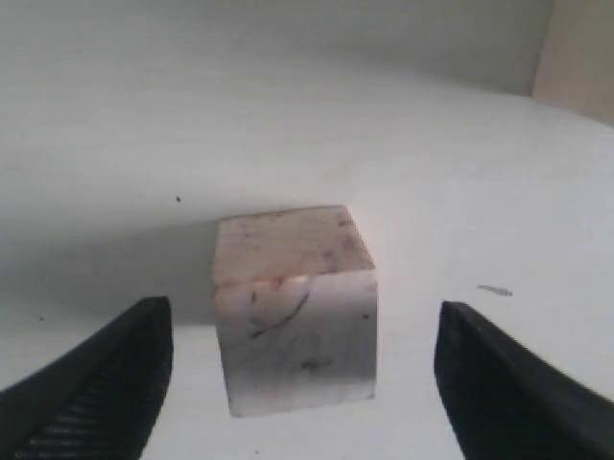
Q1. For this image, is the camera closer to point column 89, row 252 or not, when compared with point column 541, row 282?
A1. Yes

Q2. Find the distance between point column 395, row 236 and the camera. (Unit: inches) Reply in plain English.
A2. Along the camera's viewing axis, point column 395, row 236 is 6.0 inches out.

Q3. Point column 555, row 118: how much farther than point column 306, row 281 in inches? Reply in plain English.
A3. The front-to-back separation from point column 306, row 281 back to point column 555, row 118 is 1.3 inches.

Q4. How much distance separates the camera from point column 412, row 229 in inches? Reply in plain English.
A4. From the lens, point column 412, row 229 is about 5.9 inches away.

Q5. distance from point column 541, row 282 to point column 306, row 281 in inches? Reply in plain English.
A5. Measured in 3D, the distance from point column 541, row 282 to point column 306, row 281 is 3.9 inches.

